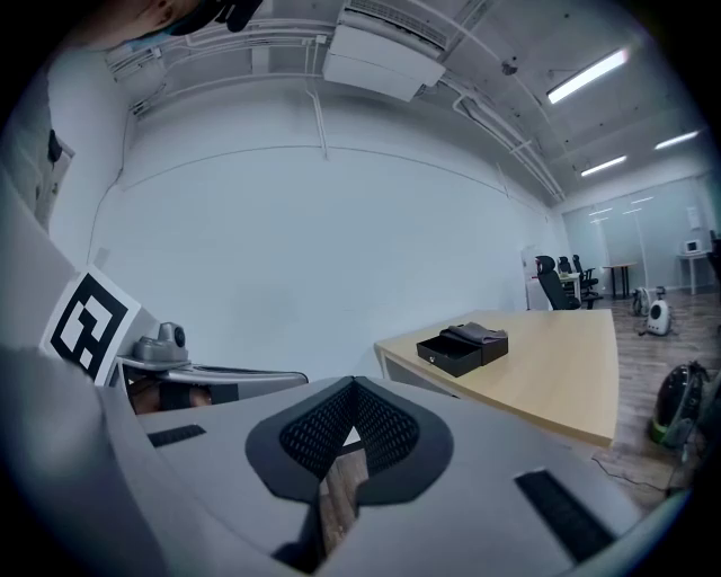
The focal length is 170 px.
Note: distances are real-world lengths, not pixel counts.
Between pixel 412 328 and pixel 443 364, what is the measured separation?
0.552 metres

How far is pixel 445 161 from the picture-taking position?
1275 mm

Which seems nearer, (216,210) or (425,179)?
(216,210)

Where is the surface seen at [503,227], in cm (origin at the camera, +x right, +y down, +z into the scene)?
(158.8, -69.9, 151.5)

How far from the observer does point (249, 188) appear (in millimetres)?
758

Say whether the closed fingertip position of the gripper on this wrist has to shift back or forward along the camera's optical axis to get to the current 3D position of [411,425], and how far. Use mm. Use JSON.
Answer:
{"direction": "back", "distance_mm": 48}

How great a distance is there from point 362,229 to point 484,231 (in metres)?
1.285

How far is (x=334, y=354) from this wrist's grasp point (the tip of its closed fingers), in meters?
0.852

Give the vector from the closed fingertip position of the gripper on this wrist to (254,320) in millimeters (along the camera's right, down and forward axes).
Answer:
(-524, 102, 651)

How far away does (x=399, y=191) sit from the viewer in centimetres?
107.8

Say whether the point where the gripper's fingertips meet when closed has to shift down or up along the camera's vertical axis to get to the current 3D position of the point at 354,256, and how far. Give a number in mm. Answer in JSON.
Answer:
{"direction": "up", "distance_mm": 242}

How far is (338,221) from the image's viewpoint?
0.930m

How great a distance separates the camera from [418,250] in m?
1.114

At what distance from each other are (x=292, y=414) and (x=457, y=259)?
1468 millimetres

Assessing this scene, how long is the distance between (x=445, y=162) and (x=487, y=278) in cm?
115.7

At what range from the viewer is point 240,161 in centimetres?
72.9

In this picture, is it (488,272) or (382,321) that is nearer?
(382,321)

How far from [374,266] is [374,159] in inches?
30.54

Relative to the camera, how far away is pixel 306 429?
64 mm

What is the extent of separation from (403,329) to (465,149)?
2.059 meters

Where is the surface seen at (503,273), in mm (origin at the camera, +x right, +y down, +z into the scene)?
(1494, -171, 1483)

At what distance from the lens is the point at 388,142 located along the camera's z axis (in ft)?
3.513

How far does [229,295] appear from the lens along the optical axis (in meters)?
0.721

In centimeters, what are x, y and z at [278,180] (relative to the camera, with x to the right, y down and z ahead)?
(-46.5, -61.6, 81.4)

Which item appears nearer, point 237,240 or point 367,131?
point 237,240
